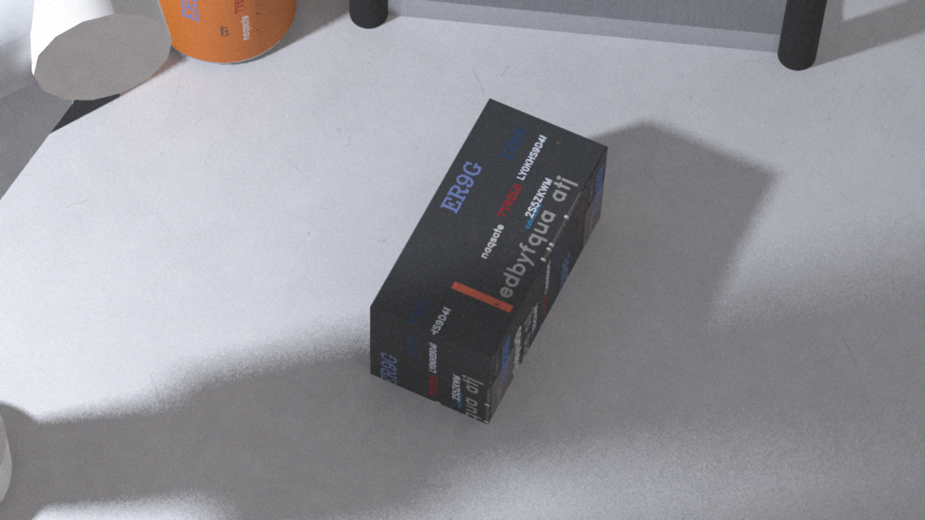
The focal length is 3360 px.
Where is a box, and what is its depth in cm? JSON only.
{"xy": [487, 261], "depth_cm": 156.2}
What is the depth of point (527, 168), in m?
1.588
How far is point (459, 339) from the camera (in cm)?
154.0
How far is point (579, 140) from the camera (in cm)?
159.7
